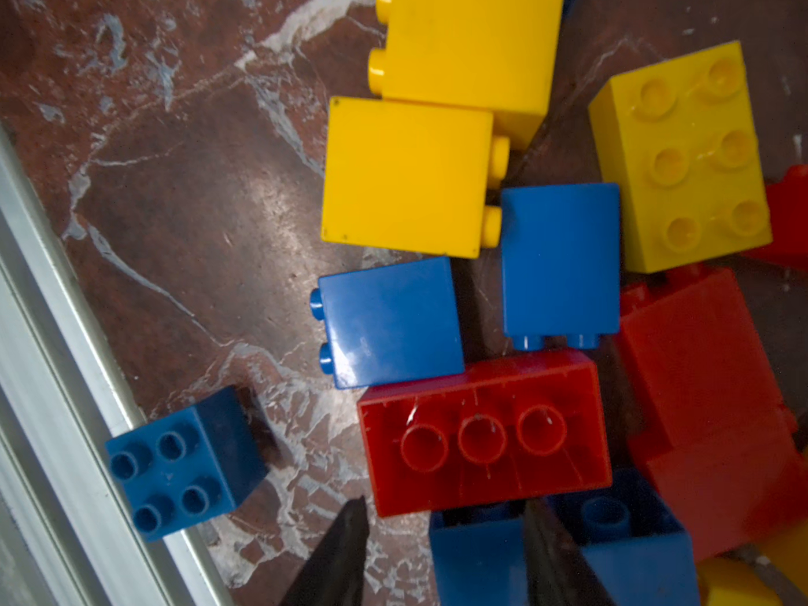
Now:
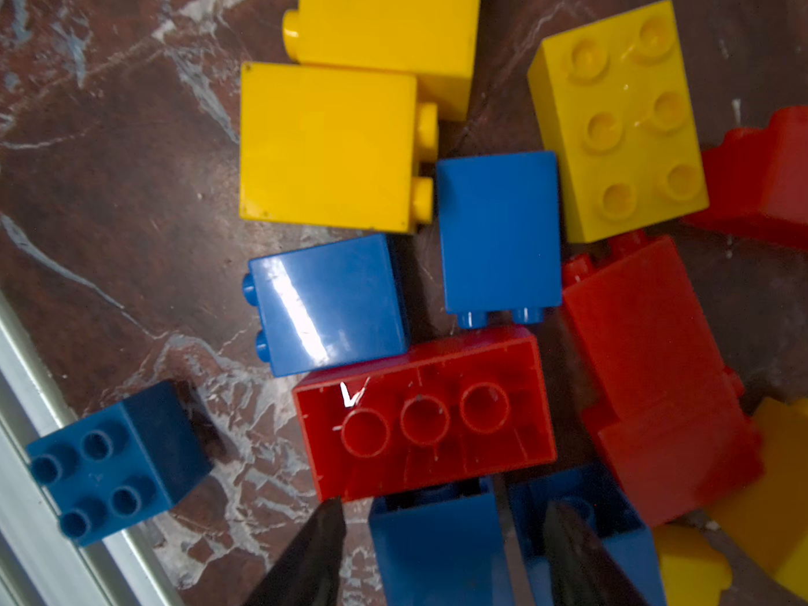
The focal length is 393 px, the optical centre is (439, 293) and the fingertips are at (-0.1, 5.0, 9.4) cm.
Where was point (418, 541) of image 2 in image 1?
[470, 559]
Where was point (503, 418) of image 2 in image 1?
[559, 442]
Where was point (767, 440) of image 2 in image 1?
out of view
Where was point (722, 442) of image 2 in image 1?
[773, 477]
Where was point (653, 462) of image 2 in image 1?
[703, 493]
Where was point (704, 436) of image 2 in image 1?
[755, 470]
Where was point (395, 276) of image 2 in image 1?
[457, 298]
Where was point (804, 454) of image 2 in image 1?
out of view
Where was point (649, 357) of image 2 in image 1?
[705, 388]
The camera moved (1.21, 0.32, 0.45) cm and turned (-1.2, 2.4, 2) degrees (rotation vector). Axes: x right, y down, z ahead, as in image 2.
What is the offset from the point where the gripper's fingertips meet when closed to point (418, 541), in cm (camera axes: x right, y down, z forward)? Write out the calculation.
In image 1: (470, 559)
Lens distortion: small
With the camera's turn undone = (470, 559) rotated by (1.2, -2.4, -2) degrees = (462, 545)
Disparity in x = 462 - 418 = 44 px
Pixels from centre = 462 - 439 = 23 px
Depth = (focal length · move right - pixels from centre · move ahead) / disparity = (393 · 1.21 - 23 · 0.45) / 44 = (475.53 - 10.35) / 44 = 465.18 / 44 = 10.6 cm
Right of the camera ≈ -0.6 cm
Down from the camera ≈ 6.3 cm
From the fingertips = (right, down, depth) - fingertips = (-0.6, 6.3, 10.6) - (-0.1, 5.0, 9.4) = (-0.5, 1.3, 1.2) cm
Would the fingertips close on that exact spot? maybe
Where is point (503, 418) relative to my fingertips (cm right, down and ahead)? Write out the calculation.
In image 1: (559, 442)
Lens distortion: small
With the camera's turn undone = (559, 442) rotated by (1.2, -2.4, -2) degrees = (545, 427)
Disparity in x = 545 - 503 = 42 px
Pixels from centre = 545 - 439 = 106 px
Depth = (focal length · move right - pixels from centre · move ahead) / disparity = (393 · 1.21 - 106 · 0.45) / 42 = (475.53 - 47.7) / 42 = 427.83 / 42 = 10.2 cm
Right of the camera ≈ 1.7 cm
Down from the camera ≈ 3.0 cm
From the fingertips = (right, down, depth) - fingertips = (1.7, 3.0, 10.2) - (-0.1, 5.0, 9.4) = (1.8, -2.0, 0.8) cm
Would the fingertips close on that exact spot? no
